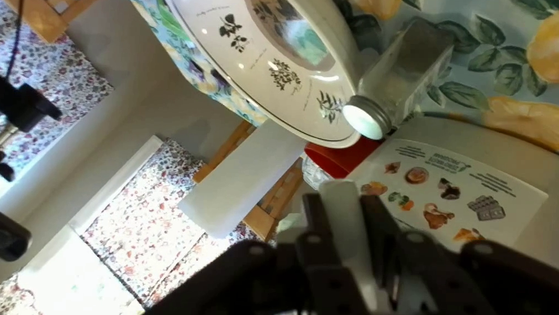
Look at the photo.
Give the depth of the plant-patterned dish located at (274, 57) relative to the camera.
about 60.0cm
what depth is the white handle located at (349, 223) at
about 15.1cm
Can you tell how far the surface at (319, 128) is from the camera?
about 57.5cm
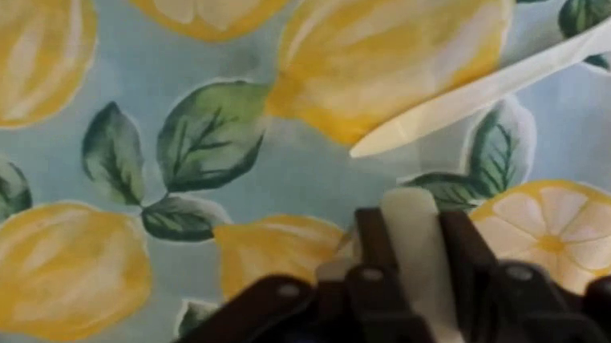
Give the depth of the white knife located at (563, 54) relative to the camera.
about 21.2cm
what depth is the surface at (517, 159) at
about 23.4cm
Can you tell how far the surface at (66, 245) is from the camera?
about 24.7cm
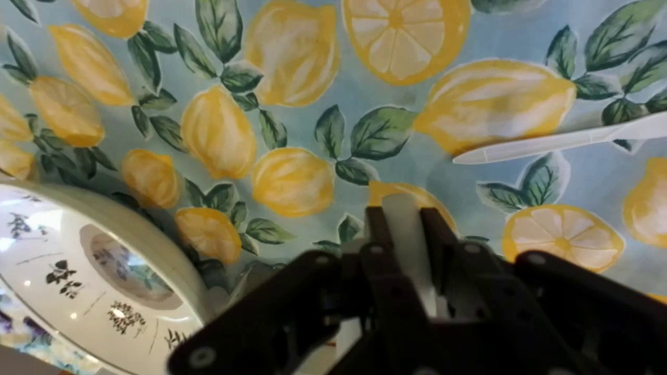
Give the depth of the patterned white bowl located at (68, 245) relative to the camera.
about 49.1cm
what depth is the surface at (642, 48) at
about 19.8cm
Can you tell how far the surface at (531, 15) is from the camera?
about 20.5cm
